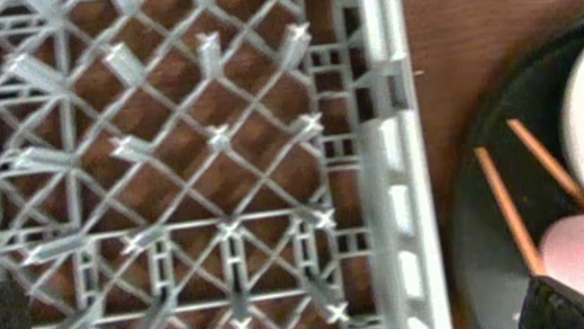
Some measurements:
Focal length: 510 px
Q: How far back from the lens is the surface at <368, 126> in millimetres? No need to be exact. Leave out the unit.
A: 338
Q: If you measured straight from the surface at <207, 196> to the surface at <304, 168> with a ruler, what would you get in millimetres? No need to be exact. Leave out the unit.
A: 72
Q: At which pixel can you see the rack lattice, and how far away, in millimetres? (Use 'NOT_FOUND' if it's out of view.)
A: <90, 79>, 356mm
